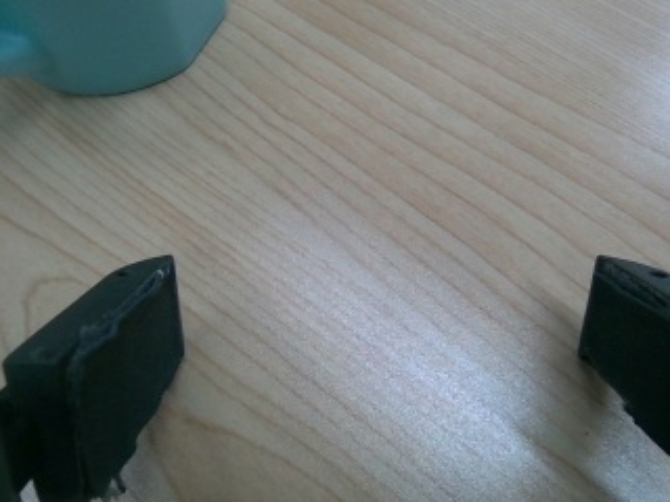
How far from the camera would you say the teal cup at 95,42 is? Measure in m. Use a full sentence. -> From the viewpoint of this photo, the teal cup at 95,42 is 0.122 m away.
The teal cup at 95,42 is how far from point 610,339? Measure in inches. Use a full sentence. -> The actual distance between point 610,339 and the teal cup at 95,42 is close to 5.5 in.
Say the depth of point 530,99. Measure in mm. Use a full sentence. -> The z-distance from the camera to point 530,99 is 134 mm.
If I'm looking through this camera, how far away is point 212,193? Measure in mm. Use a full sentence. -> Point 212,193 has a depth from the camera of 120 mm.
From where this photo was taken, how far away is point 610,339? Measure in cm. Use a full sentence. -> Along the camera's viewing axis, point 610,339 is 7.9 cm out.
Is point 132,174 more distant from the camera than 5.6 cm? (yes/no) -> Yes.
